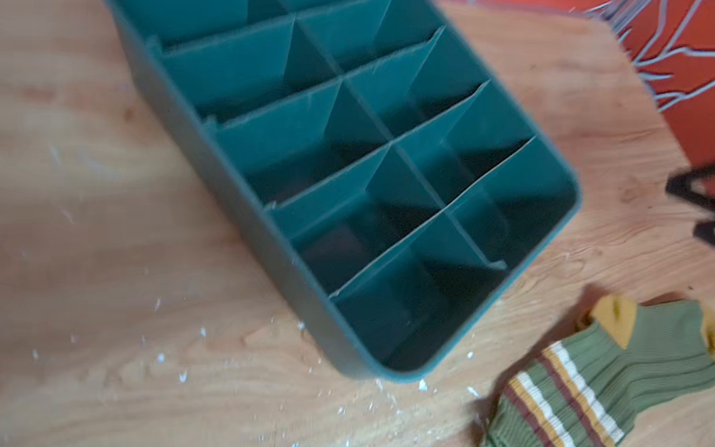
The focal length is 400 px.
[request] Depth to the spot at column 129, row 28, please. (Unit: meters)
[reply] 0.241 meters
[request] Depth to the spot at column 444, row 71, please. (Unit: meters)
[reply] 0.364 meters
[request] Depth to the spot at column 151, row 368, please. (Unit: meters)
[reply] 0.247 meters
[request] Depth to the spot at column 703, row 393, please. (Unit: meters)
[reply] 0.375 meters
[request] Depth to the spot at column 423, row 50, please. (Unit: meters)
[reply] 0.356 meters
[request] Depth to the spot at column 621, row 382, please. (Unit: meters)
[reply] 0.335 meters
